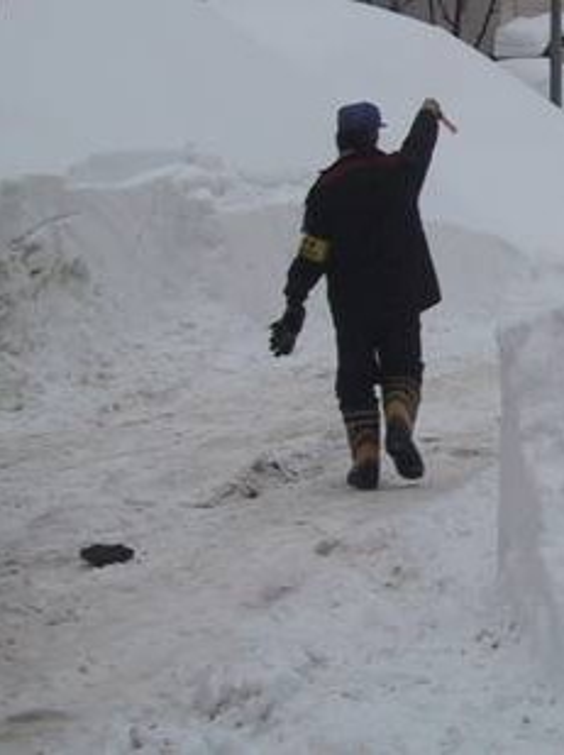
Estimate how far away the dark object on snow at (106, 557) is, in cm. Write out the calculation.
Edge pixels: (78, 555), (135, 555)
Physical size ≈ 20.7 cm
Size in the image = 135 - 78 = 57 px
Focal length ≈ 1690 px
Distance = focal length * physical size / size in the image = 1690 * 20.7 / 57 = 613.7 cm
